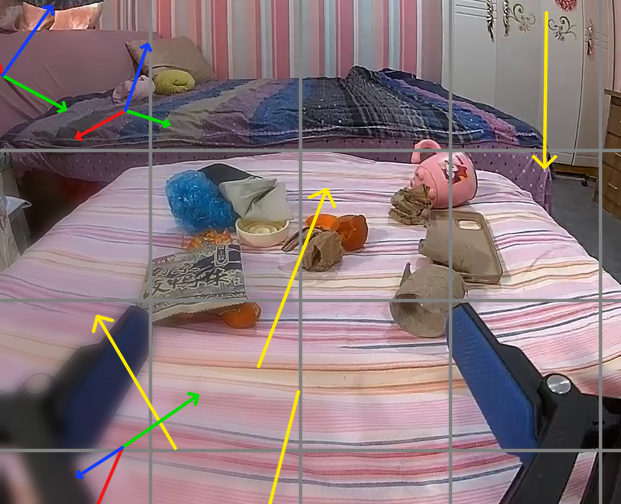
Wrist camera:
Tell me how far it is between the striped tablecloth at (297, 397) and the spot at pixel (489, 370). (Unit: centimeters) About 15.9 cm, straight-line.
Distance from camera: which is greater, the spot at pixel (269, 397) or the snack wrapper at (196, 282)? The snack wrapper at (196, 282) is the farther one.
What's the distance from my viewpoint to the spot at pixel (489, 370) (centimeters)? 8.5 cm, roughly.
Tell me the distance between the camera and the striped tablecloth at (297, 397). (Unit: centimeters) I'd estimate 22.1 cm.
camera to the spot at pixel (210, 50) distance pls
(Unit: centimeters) The depth is 260.9 cm.
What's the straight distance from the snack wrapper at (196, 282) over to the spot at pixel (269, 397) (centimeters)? Looks like 10.9 cm.
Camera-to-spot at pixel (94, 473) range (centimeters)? Maybe 15.3 cm.
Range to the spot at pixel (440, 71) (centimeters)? Roughly 207.7 cm from the viewpoint.
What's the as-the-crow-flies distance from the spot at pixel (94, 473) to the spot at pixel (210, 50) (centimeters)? Roughly 313.9 cm.
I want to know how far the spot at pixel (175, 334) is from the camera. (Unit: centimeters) I'd say 26.6 cm.
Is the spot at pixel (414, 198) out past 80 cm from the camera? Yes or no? no
